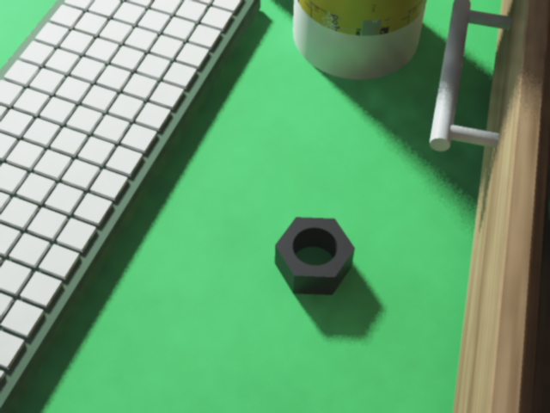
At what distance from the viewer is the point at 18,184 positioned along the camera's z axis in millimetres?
500

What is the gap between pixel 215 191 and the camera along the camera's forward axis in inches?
20.40

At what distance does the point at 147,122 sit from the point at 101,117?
0.03 meters

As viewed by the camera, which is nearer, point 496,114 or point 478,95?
point 496,114

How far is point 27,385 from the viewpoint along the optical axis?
440 millimetres

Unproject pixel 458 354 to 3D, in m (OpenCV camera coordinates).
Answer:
(0.099, 0.080, 0.458)

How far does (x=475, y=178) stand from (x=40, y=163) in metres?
0.26

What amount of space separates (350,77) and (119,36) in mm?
157

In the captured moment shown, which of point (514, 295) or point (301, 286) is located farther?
point (301, 286)

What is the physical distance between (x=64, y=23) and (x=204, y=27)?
0.10 metres

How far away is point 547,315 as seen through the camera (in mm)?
453

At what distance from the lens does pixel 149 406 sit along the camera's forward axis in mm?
440

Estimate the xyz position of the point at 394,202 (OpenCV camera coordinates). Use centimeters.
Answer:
(7.2, -0.2, 51.5)

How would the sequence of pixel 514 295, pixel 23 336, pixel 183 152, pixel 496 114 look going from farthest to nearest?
1. pixel 183 152
2. pixel 496 114
3. pixel 23 336
4. pixel 514 295

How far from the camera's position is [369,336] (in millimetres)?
464

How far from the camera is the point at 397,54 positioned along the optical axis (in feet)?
1.85

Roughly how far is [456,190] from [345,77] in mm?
112

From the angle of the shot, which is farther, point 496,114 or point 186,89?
point 186,89

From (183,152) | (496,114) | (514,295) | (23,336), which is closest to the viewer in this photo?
(514,295)

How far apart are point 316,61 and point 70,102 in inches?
6.48

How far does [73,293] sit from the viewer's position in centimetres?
46.2

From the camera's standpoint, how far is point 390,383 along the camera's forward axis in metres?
0.45

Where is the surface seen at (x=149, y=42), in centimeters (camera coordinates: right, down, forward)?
(-8.4, -10.9, 56.6)
